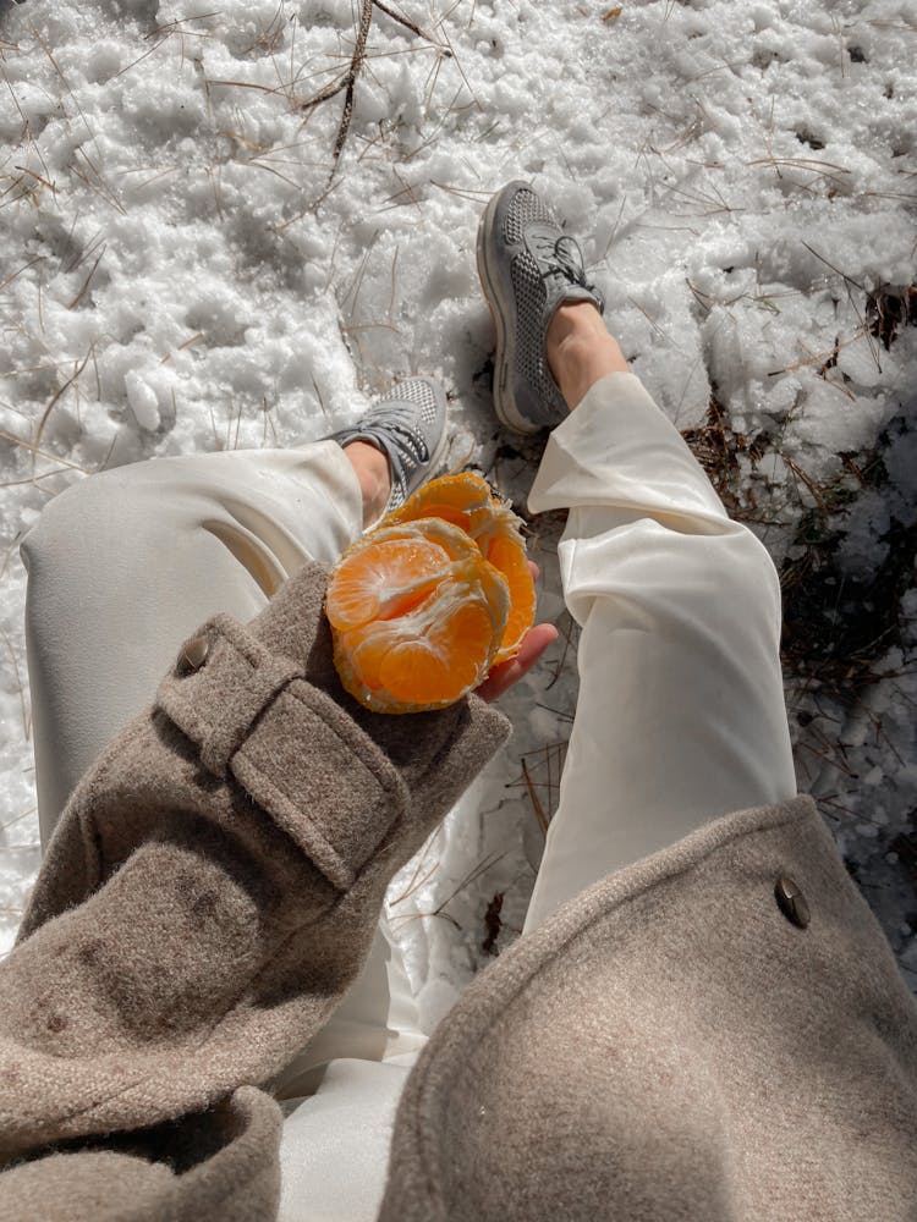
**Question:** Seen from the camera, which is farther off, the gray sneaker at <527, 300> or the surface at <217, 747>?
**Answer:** The gray sneaker at <527, 300>.

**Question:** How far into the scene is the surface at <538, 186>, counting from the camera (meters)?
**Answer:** 1.12 meters.

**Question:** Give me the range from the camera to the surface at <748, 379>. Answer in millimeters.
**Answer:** 1096 millimeters.

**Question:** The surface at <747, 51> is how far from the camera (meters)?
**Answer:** 1.14 meters.

